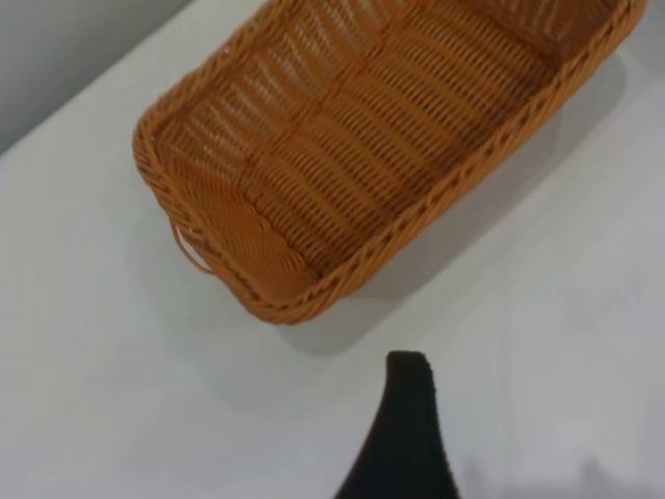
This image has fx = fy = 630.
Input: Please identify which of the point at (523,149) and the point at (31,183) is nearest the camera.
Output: point at (523,149)
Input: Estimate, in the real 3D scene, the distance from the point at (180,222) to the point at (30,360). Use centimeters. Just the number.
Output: 26.3
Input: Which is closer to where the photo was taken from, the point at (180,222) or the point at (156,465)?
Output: point at (180,222)
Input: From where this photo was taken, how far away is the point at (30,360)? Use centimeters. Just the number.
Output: 60.1
